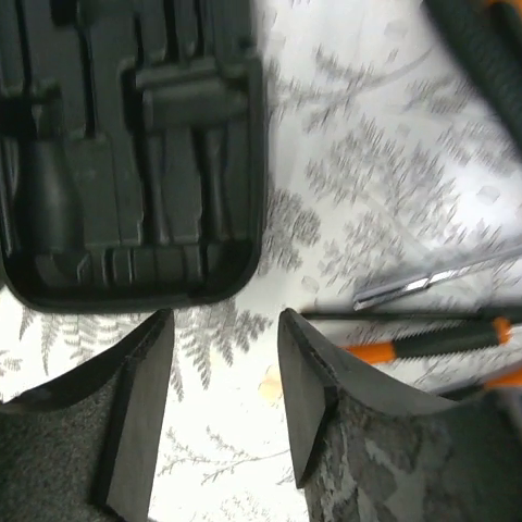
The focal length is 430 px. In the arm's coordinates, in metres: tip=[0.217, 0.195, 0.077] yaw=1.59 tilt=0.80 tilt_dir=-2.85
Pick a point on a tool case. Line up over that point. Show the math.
Tool case: pixel (72, 146)
Going straight down, the gripper lands at: (264, 287)
Offset right in the image ≈ -0.094 m
Offset up in the image ≈ 0.072 m
Image right, in the arm's axes = (cos(yaw), sin(yaw)) = (cos(1.59), sin(1.59)) = (-0.019, 1.000)
Image up, in the arm's axes = (-sin(yaw), cos(yaw)) = (-1.000, -0.019)
Move = offset right × image right + offset up × image up = -0.094 × (-0.019, 1.000) + 0.072 × (-1.000, -0.019) = (-0.070, -0.095) m
Goal = tip + move = (0.217, 0.195) + (-0.070, -0.095) = (0.147, 0.100) m
Distance to move = √((-0.070)² + (-0.095)²) = 0.118 m
Already lined up (within 0.02 m)? 0.118 ≥ 0.02, so no
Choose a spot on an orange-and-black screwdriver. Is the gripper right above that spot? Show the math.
Orange-and-black screwdriver: pixel (473, 336)
Going straight down, the gripper lands at: (264, 287)
Offset right in the image ≈ 0.093 m
Offset up in the image ≈ -0.015 m
Image right, in the arm's axes = (cos(yaw), sin(yaw)) = (cos(1.59), sin(1.59)) = (-0.019, 1.000)
Image up, in the arm's axes = (-sin(yaw), cos(yaw)) = (-1.000, -0.019)
Move = offset right × image right + offset up × image up = 0.093 × (-0.019, 1.000) + (-0.015) × (-1.000, -0.019) = (0.013, 0.093) m
Goal = tip + move = (0.217, 0.195) + (0.013, 0.093) = (0.230, 0.288) m
Distance to move = √(0.013² + 0.093²) = 0.094 m
Lined up (within 0.02 m)? 0.094 ≥ 0.02, so no
